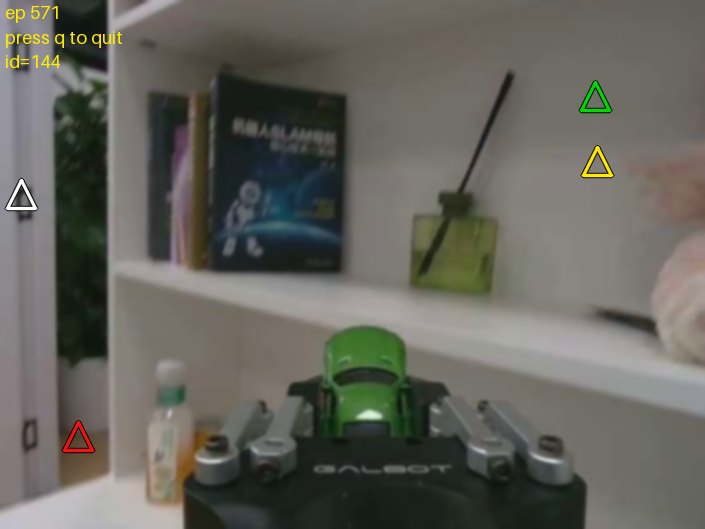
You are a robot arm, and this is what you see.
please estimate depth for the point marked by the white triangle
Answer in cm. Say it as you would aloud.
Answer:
one hundred eighty-six centimetres
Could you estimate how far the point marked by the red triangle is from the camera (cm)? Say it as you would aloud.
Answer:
two hundred forty-seven centimetres
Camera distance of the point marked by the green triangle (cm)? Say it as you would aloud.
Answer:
fifty-one centimetres
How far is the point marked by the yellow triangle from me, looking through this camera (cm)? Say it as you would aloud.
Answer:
fifty-one centimetres
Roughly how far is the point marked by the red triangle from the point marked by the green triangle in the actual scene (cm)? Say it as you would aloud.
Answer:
two hundred seventy-six centimetres
